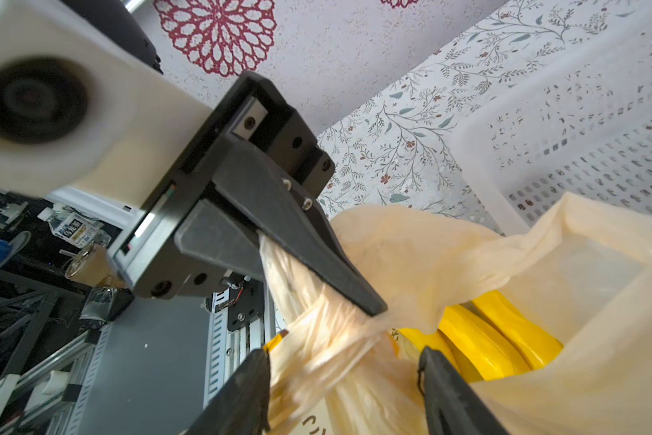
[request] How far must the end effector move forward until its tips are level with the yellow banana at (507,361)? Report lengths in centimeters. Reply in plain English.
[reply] About 7.4 cm.
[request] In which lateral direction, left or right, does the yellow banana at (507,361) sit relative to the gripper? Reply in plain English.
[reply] Confirmed: right.
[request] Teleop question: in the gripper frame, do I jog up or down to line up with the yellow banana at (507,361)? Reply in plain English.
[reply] Move down.
